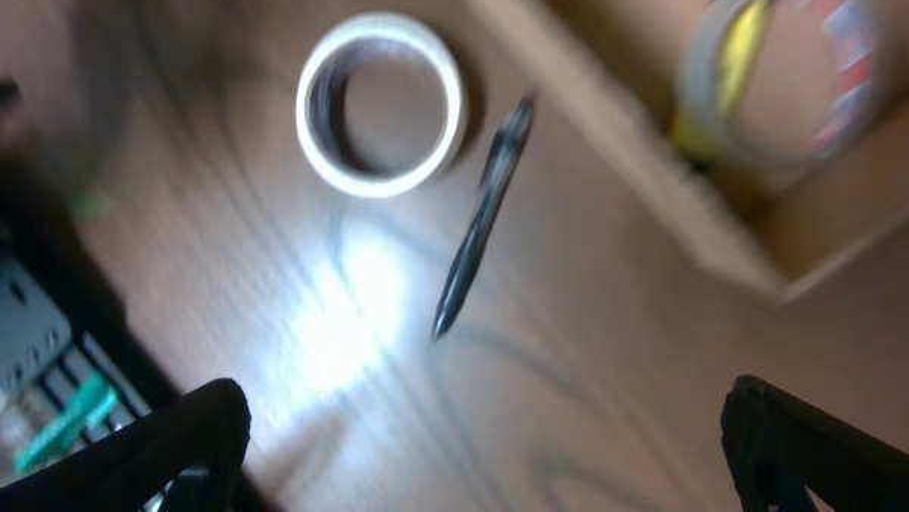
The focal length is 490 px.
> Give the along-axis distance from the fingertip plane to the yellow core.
Roughly 19.0 cm ahead of the tips.
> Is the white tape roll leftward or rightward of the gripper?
Confirmed: left.
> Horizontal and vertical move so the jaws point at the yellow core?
Move the gripper 14.8 cm to the right and 5.1 cm up.
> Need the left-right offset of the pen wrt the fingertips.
Something like 0.1 cm to the right.
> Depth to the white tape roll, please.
Estimated at 28.2 cm.
